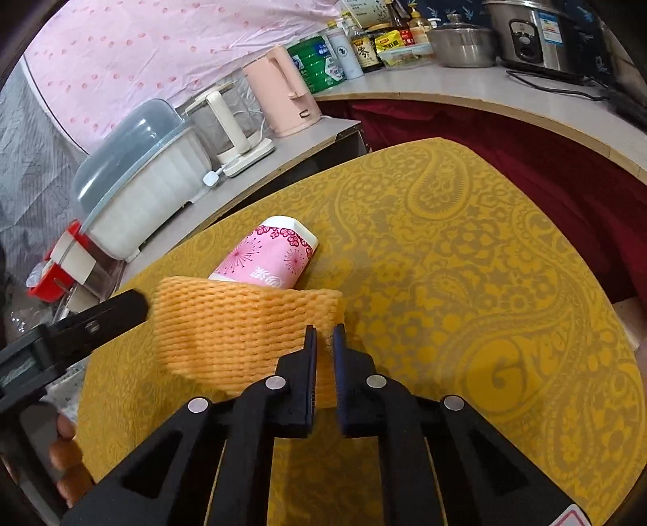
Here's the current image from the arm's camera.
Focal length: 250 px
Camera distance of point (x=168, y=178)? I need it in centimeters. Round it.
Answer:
47 cm
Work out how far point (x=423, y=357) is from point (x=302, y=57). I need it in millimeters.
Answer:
802 mm
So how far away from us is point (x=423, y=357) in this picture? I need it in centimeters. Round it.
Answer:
12 cm
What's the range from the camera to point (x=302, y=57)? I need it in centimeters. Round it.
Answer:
53 cm
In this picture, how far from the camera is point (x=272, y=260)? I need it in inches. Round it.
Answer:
7 in
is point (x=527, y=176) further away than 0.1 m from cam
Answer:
Yes
